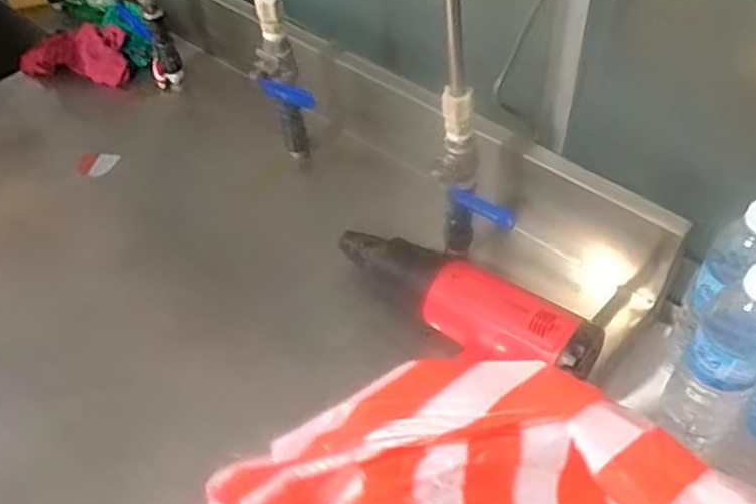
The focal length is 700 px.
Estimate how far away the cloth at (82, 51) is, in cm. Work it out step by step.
Edges: (20, 61), (131, 75)
Physical span ≈ 16.2 cm
Apparent span = √((131 − 20)² + (75 − 61)²) = 112 px
Distance = focal length × physical span ÷ apparent span = 700 × 16.2 ÷ 112 = 101.2 cm
